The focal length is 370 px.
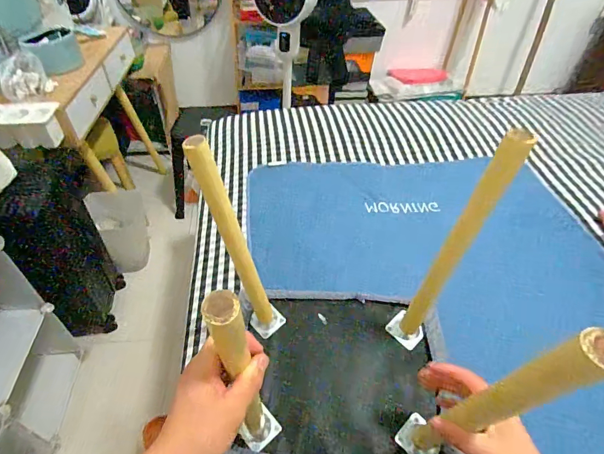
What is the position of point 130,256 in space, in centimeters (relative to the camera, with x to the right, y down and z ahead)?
(-70.3, 12.2, 144.2)

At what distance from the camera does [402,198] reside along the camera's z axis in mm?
845

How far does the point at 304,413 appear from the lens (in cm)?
53.7

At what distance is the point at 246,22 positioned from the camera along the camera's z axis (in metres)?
1.864

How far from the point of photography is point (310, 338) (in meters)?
0.608

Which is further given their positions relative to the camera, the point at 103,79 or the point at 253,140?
the point at 103,79

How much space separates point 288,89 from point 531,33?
5.109 feet

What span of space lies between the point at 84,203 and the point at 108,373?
2.078 feet

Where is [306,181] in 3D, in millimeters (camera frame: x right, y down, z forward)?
(7, -107, 871)

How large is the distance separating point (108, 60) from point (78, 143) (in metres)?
0.420

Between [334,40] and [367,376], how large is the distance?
1.651 metres

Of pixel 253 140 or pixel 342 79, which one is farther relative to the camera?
pixel 342 79

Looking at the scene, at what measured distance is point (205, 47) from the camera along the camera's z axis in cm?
209.4

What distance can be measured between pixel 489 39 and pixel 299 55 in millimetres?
1392

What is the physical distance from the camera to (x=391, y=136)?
101.1 centimetres

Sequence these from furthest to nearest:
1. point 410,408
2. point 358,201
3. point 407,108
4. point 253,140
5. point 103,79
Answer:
point 103,79 > point 407,108 > point 253,140 > point 358,201 > point 410,408

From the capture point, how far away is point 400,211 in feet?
2.683

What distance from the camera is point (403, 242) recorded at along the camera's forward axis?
2.478 ft

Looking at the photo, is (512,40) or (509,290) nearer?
(509,290)

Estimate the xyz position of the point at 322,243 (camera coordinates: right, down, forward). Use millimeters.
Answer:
(38, 34, 758)

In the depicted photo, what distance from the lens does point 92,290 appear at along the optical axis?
129.0 centimetres

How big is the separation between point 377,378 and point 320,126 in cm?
67.4

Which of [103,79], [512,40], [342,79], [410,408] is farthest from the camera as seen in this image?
[512,40]
